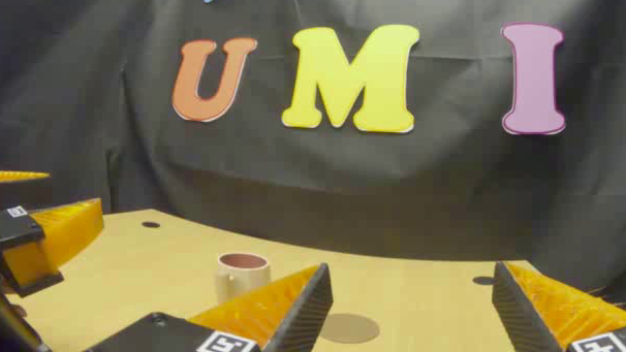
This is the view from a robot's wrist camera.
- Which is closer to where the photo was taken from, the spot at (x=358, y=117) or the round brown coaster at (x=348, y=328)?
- The round brown coaster at (x=348, y=328)
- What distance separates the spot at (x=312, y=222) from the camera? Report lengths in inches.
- 34.5 inches
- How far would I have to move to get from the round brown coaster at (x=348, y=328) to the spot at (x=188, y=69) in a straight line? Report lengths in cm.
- 106.0 centimeters
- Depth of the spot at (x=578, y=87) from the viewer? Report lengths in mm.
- 570 millimeters
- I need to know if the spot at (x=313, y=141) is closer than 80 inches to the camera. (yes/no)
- Yes
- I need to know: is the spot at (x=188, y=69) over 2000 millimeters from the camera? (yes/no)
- No
